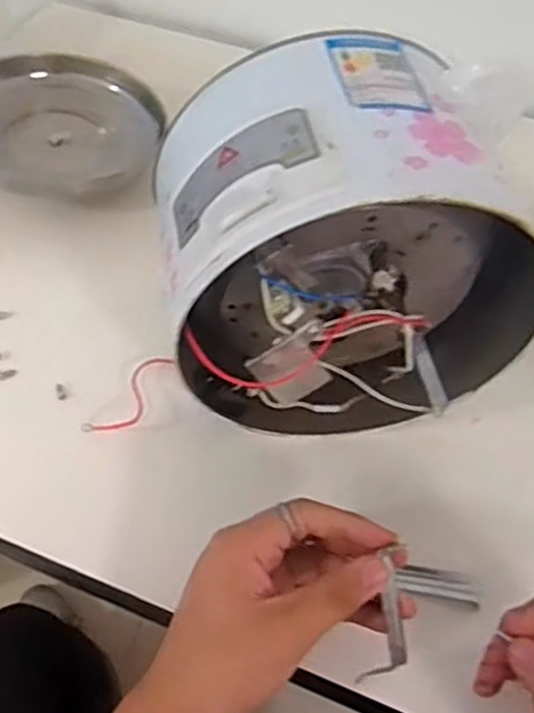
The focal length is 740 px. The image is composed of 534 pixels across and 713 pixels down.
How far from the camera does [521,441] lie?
0.526 m

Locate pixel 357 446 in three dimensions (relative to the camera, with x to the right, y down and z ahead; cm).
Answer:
(5.8, 6.0, 51.2)

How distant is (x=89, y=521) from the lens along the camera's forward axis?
474mm

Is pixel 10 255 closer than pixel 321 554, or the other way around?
pixel 321 554

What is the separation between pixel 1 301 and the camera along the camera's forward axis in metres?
0.537

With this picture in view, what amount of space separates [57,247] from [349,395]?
25.9 centimetres

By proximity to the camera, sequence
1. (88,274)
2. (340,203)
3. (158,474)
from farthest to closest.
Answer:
(88,274), (158,474), (340,203)

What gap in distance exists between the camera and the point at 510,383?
55.1 centimetres

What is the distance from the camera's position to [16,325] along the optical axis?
1.729ft

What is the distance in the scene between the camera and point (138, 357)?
521mm

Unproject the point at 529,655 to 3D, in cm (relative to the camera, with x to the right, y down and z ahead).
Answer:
(12.0, 13.9, 37.2)

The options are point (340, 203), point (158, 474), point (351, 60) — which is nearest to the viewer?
point (340, 203)

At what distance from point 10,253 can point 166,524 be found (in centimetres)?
25.0

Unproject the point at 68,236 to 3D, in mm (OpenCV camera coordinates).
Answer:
(-160, -96, 575)

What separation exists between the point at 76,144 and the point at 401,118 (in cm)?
33.4

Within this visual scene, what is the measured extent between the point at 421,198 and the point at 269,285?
0.085 metres

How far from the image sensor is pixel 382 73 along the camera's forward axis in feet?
1.335

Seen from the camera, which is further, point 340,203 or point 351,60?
point 351,60

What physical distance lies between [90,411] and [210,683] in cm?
20.6

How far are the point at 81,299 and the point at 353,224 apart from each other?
0.233 meters

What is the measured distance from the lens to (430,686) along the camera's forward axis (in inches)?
17.08

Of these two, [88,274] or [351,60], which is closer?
[351,60]

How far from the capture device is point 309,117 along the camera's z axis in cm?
38.1
